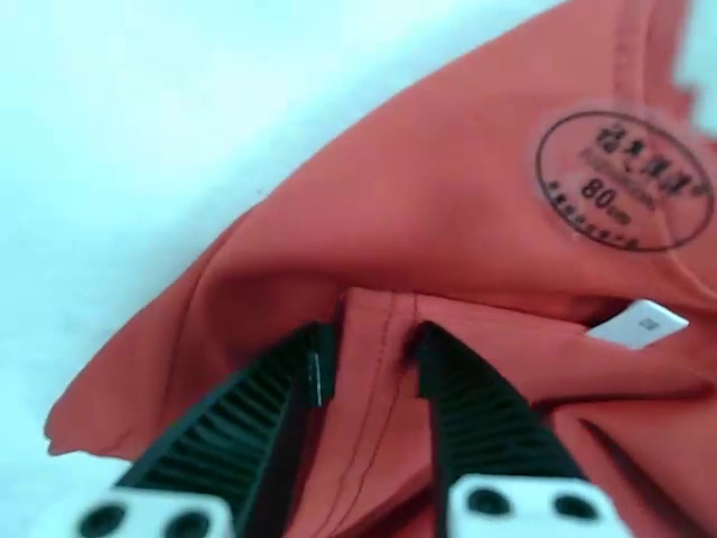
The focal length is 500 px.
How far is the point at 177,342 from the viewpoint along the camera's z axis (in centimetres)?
12.7

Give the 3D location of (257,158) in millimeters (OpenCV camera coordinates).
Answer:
(-23, -26, 117)

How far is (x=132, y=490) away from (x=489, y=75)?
0.10 m

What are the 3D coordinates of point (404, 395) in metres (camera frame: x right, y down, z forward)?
(0.013, 0.034, 0.135)

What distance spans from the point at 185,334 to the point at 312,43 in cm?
7.4

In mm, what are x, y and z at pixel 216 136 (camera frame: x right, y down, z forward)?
(-32, -30, 115)

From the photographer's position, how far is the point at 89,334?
140 millimetres

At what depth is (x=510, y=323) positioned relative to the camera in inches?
5.07

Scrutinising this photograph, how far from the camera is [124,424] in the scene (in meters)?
0.14

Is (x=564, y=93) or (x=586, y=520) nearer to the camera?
(x=586, y=520)

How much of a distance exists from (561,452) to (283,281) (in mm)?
69

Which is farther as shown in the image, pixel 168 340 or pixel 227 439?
pixel 168 340

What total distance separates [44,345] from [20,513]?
80mm

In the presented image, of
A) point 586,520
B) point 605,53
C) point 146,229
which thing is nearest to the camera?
point 586,520

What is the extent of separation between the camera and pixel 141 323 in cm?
12.6

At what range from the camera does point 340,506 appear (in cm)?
15.1

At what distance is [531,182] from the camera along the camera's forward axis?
10.7 cm

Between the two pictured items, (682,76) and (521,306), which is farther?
(521,306)

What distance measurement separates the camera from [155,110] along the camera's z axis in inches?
4.39

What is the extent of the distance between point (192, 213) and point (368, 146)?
0.05m

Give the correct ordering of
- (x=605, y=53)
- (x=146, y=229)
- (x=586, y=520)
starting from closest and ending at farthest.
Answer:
(x=586, y=520)
(x=605, y=53)
(x=146, y=229)

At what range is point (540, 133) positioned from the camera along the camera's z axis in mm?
103

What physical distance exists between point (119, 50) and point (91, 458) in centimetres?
12.7
